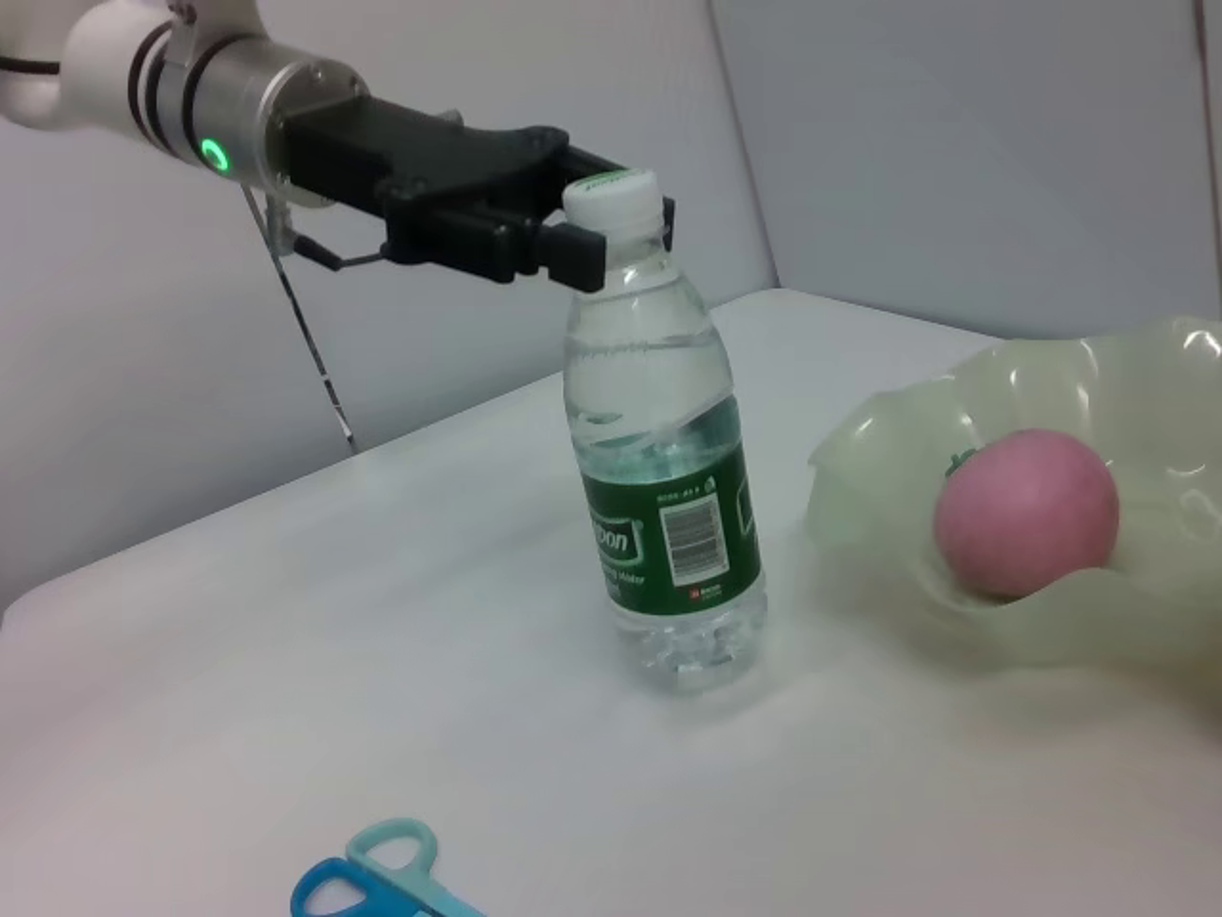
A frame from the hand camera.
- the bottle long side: 20.1 centimetres
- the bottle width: 5.9 centimetres
